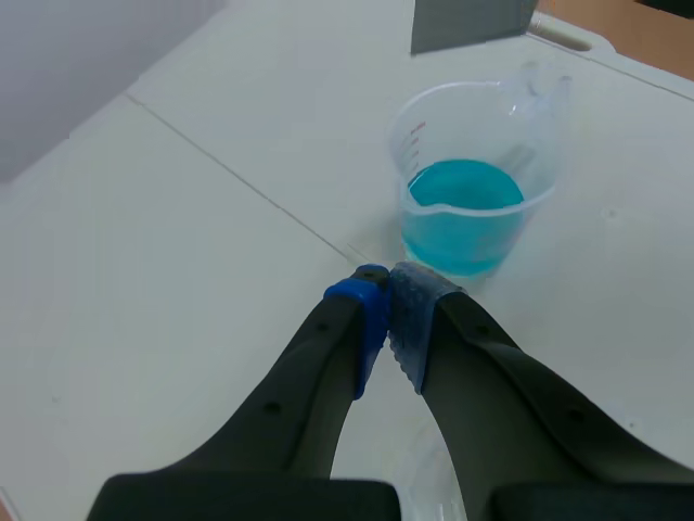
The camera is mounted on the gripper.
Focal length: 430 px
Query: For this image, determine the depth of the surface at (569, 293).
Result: Roughly 271 millimetres.
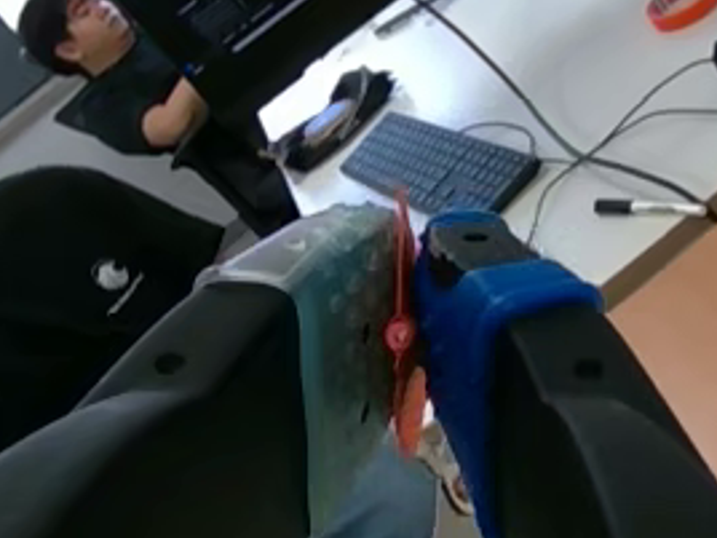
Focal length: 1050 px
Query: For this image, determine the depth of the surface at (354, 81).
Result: Roughly 1627 millimetres.
